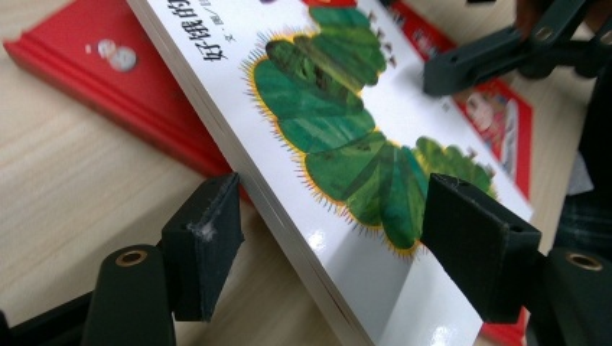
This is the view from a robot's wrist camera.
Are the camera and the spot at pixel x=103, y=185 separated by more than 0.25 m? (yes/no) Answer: no
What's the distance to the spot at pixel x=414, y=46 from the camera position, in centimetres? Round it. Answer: 19 cm
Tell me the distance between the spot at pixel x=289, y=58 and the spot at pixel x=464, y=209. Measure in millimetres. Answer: 72 mm
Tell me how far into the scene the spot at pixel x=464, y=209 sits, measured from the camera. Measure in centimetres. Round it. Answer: 7 cm
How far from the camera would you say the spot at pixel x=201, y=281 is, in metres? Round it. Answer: 0.06 m
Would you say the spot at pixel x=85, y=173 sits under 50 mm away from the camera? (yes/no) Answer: no
